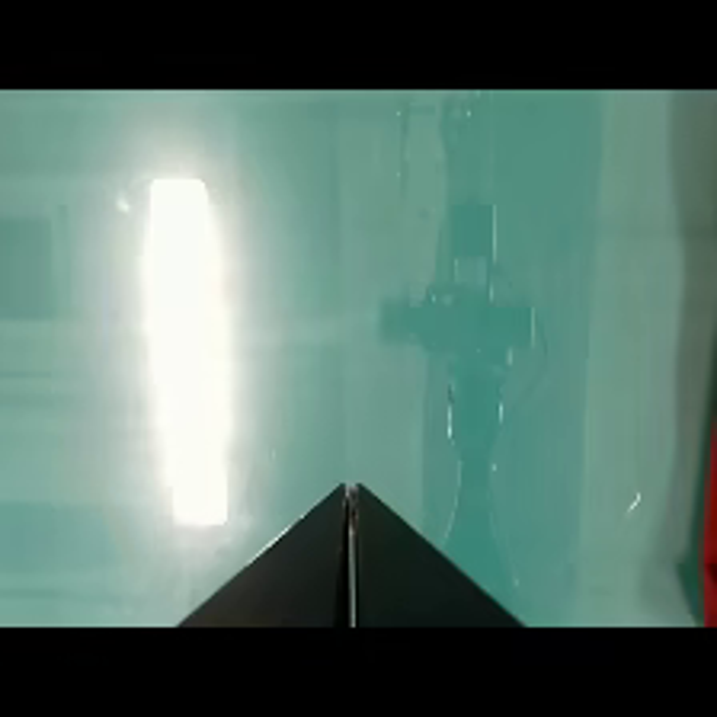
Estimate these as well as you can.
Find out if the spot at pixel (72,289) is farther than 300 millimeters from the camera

yes

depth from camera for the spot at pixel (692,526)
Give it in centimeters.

37.4 centimeters

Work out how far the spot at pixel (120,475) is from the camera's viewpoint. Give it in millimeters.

414 millimeters

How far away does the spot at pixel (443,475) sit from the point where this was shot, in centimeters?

38.9 centimeters

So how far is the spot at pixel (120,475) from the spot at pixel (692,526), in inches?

12.0 inches

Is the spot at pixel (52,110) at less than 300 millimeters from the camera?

no

